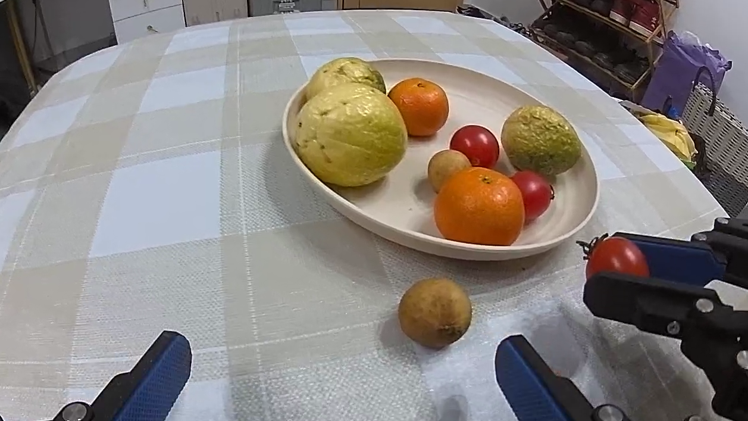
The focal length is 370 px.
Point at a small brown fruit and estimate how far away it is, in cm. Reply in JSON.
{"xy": [435, 312], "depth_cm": 14.3}
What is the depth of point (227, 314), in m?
0.168
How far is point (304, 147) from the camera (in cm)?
19.7
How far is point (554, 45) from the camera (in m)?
1.460
